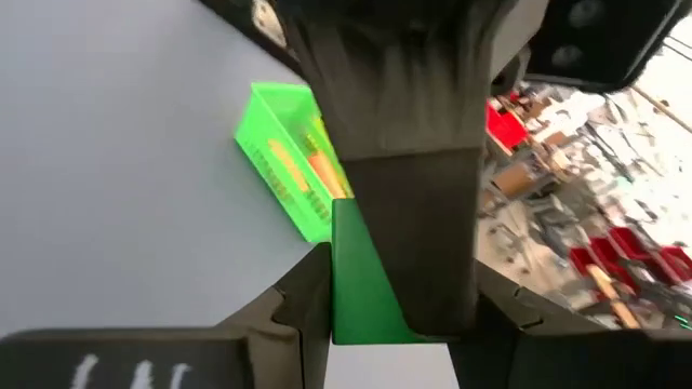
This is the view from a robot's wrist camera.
Give me the range from the camera to the surface at (290, 177). Roughly is fine.
Answer: 0.29 meters.
Camera-to-surface at (581, 236) range? Roughly is fine.
Answer: 3.28 meters.
Depth-wise, how much farther is the surface at (106, 107) than the surface at (336, 326)? Roughly is fine.
Answer: 0.15 meters.
Say how far the surface at (655, 77) is from the surface at (290, 177). Roughly is fine.
Answer: 4.31 meters.
At what distance from the camera does the surface at (596, 223) appear? Roughly is fine.
Answer: 3.25 meters.
What's the depth to the surface at (268, 85)? Roughly is fine.
Answer: 0.30 meters.
